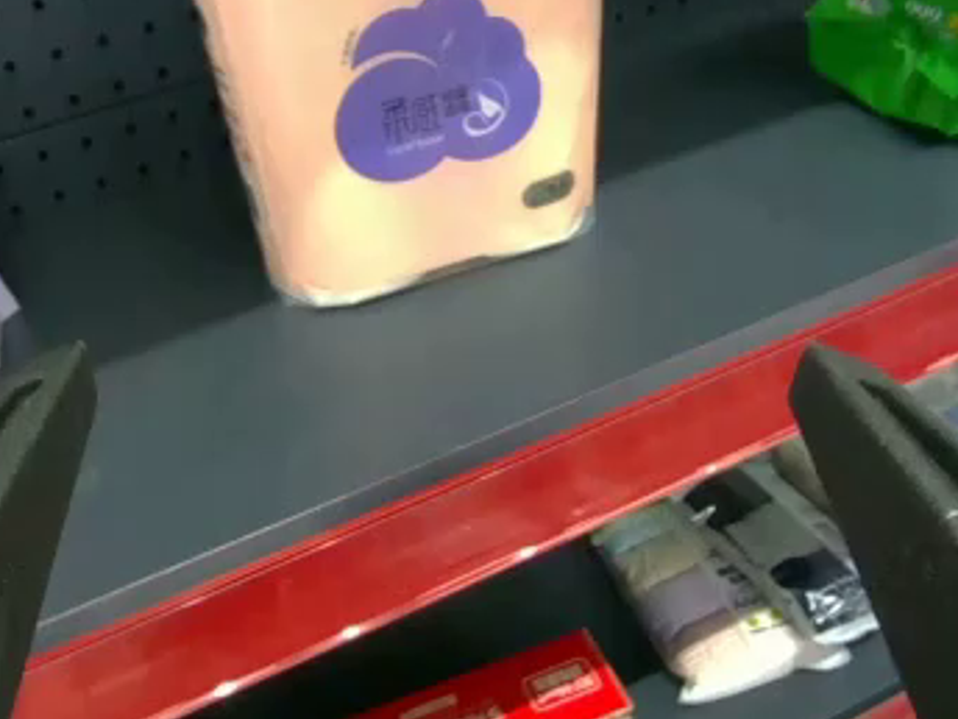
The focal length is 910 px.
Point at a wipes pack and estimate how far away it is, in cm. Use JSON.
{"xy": [402, 6], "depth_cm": 33.9}
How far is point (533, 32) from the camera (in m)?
0.360
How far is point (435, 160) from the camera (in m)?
0.380
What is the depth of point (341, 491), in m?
0.324
